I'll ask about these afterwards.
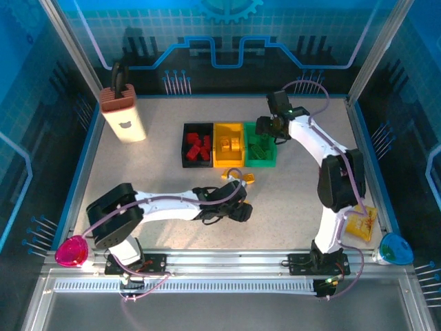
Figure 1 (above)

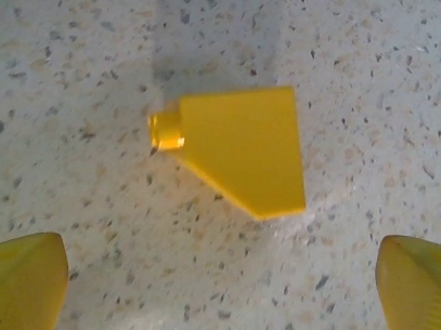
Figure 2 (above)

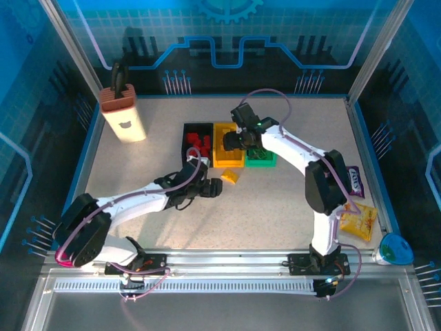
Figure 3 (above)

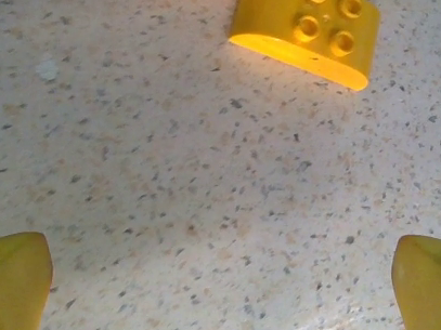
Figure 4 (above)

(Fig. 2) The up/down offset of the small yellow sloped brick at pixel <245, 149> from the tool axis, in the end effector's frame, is seventeen millimetres up.
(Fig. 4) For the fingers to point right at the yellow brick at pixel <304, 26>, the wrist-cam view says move up.
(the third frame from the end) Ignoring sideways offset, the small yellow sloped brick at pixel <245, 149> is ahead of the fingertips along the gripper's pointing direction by eighteen millimetres.
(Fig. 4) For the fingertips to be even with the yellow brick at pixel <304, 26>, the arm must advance ninety-two millimetres.
